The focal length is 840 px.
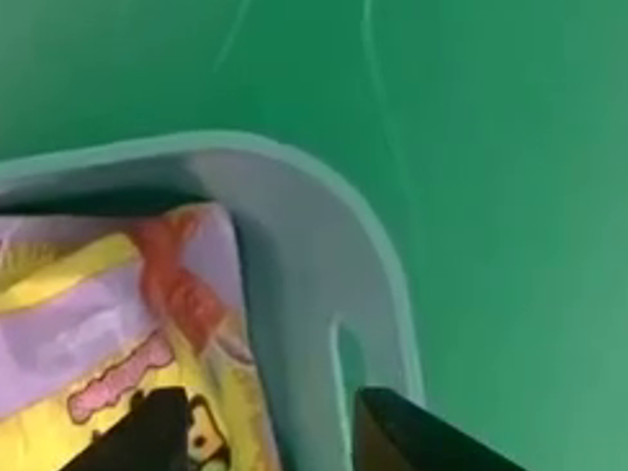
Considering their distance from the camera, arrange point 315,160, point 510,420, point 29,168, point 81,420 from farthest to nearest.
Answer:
point 510,420, point 315,160, point 29,168, point 81,420

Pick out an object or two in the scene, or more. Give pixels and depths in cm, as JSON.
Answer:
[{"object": "pale tray", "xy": [361, 304], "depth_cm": 18.9}]

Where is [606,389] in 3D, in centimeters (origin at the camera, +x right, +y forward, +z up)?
(6.9, 21.4, -3.8)

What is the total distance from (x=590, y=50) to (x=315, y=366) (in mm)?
95

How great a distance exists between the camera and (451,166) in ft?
0.642

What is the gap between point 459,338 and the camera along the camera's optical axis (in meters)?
0.201

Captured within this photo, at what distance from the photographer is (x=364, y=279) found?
0.621 feet

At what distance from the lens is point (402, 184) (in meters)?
0.192

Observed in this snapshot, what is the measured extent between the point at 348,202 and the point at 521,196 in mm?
42

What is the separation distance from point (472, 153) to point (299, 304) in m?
0.052

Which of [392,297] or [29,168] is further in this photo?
[392,297]

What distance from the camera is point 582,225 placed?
0.207 metres

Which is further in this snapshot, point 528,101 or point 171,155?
point 528,101

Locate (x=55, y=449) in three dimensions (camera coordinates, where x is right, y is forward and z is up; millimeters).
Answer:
(-44, 135, -37)

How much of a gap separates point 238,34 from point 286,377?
0.074 metres

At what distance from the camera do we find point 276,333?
183mm

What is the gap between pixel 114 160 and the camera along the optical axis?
17.0cm

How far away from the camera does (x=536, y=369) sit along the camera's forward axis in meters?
0.208
